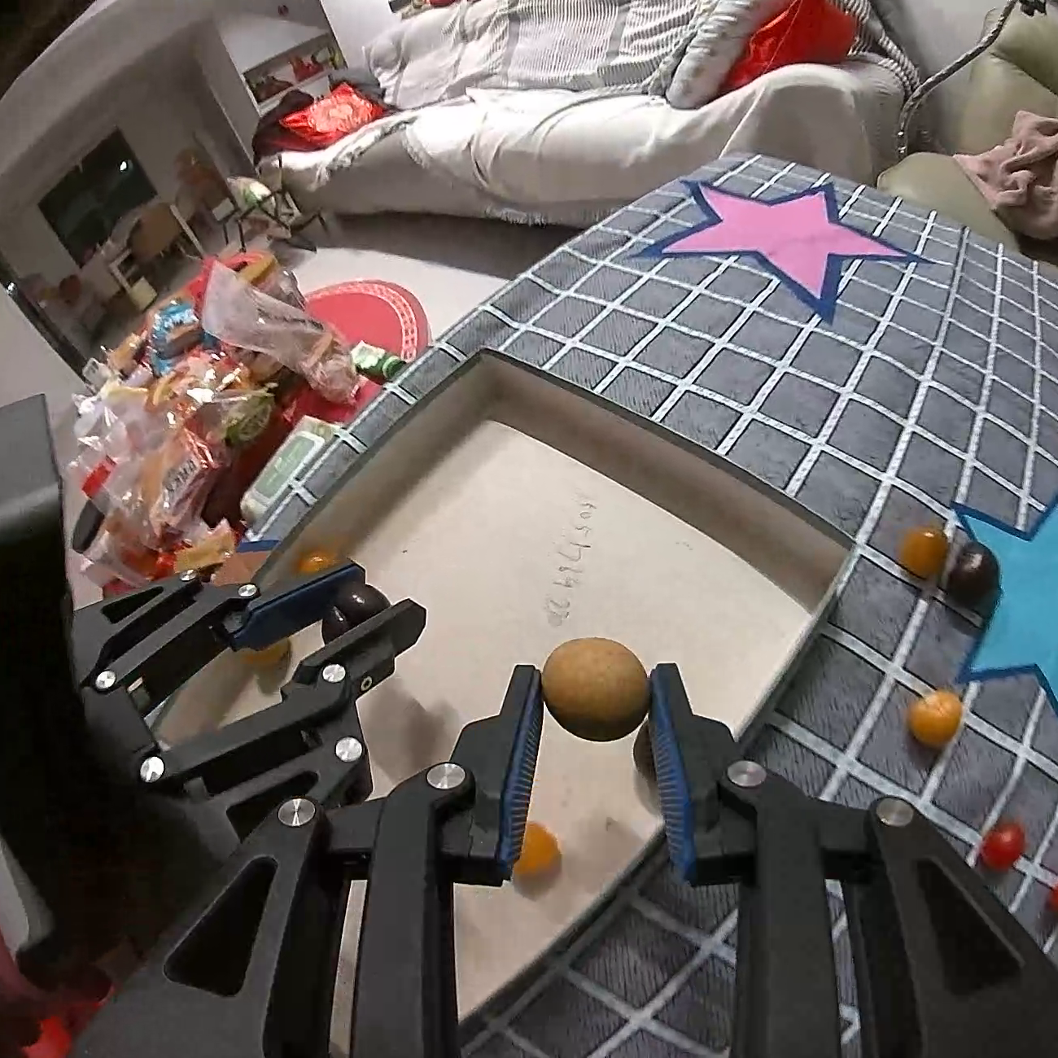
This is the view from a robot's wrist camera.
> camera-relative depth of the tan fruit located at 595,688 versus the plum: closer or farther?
closer
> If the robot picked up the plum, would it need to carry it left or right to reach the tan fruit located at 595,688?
left
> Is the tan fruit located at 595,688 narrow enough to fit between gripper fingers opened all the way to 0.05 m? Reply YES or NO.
YES
